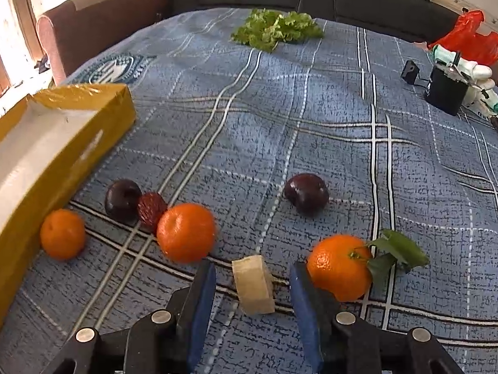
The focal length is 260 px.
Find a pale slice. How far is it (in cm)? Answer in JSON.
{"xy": [253, 285], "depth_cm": 11.8}
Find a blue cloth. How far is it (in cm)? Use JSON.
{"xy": [444, 205], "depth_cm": 15.7}
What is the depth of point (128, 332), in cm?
6.9
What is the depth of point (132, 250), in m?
0.15
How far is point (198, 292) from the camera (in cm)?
9.1
